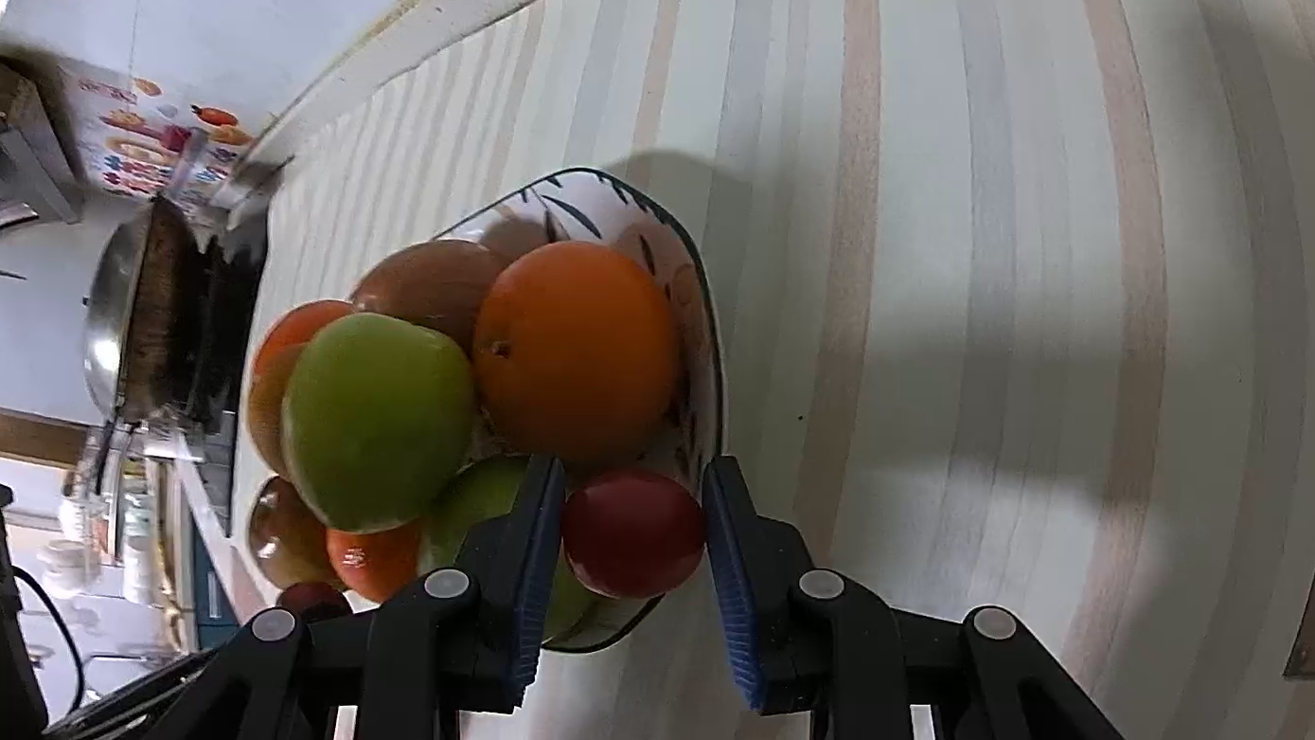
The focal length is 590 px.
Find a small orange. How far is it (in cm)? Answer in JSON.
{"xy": [575, 344], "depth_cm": 13.7}
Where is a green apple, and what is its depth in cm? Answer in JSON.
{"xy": [380, 408], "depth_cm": 13.1}
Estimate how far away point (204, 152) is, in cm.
62.0
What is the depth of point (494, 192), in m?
0.270
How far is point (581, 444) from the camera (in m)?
0.144
